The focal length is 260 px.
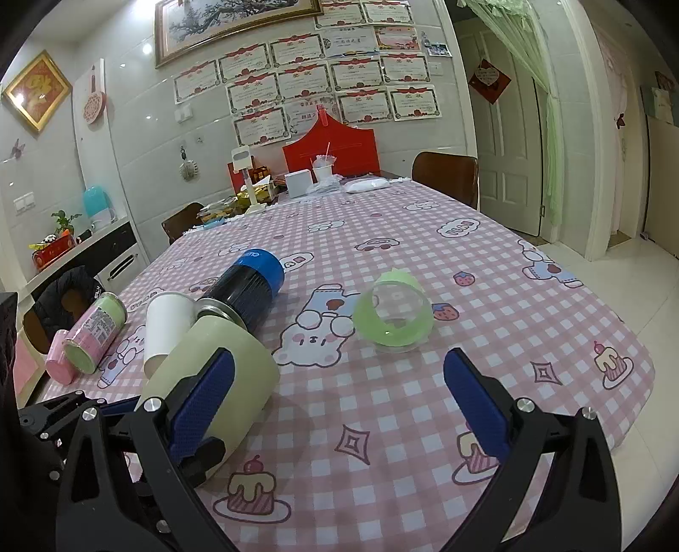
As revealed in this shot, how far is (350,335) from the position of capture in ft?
0.801

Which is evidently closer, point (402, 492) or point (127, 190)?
point (402, 492)

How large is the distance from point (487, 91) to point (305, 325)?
2.395 meters

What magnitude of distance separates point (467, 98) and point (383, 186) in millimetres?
1020

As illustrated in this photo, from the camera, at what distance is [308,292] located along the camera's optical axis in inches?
12.83

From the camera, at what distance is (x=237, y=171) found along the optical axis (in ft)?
2.535

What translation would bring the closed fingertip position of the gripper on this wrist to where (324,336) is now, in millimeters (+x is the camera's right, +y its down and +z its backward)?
(-15, 20, -120)

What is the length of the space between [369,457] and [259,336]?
6.84 inches

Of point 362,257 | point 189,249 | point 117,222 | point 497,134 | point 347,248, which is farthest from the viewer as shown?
point 497,134

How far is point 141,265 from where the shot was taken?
1309 millimetres

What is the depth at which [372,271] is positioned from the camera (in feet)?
1.119

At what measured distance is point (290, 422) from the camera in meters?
0.170

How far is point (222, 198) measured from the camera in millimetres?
1285

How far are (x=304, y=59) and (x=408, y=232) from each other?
120.0 cm

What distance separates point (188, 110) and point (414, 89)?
1.220m

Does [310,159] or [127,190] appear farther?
[127,190]

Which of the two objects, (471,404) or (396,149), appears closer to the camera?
(471,404)

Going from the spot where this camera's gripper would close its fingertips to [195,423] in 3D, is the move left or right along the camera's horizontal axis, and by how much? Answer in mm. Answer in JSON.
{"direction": "left", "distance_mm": 51}

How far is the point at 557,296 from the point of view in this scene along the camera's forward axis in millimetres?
212

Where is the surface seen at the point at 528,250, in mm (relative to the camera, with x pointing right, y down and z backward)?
(272, -39, -301)

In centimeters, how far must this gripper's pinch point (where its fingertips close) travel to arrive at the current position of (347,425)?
7.3

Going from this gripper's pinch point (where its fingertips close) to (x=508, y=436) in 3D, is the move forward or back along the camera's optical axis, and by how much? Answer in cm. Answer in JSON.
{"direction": "back", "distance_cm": 7.3}

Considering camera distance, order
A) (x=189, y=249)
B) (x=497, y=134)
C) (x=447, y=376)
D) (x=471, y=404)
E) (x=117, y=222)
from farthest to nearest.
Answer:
(x=497, y=134) → (x=117, y=222) → (x=189, y=249) → (x=447, y=376) → (x=471, y=404)

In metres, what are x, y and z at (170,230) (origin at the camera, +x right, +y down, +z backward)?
(-0.625, -0.174, -0.825)

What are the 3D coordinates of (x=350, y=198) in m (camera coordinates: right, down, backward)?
(0.035, -0.224, -0.721)

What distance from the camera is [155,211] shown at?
4.136 ft

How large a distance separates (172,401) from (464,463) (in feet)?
0.516
